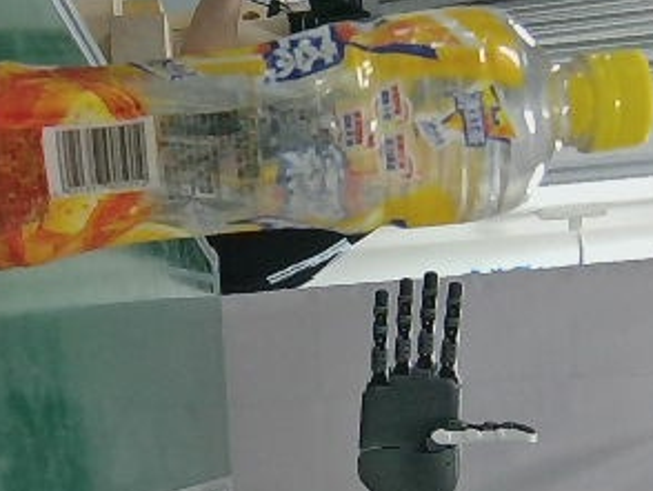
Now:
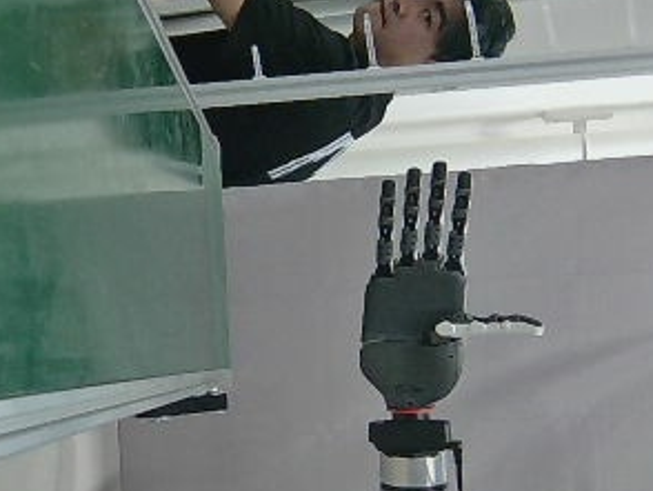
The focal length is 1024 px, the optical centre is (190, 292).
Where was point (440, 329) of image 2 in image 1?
[436, 437]
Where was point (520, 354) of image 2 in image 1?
[518, 458]
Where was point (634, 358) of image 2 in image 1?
[632, 460]
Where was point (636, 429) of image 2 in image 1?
out of view
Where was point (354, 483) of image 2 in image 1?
out of view
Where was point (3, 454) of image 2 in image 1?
out of view
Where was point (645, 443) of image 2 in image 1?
out of view
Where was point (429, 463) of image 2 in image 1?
out of view
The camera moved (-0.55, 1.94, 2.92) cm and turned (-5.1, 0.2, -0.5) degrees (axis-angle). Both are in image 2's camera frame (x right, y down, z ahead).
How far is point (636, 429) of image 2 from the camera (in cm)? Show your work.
Match in image 1: out of view, so can't triangulate
Depth by eye ≈ 143.0 cm
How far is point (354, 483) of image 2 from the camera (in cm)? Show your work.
Match in image 1: out of view, so can't triangulate
Depth by eye ≈ 146.8 cm
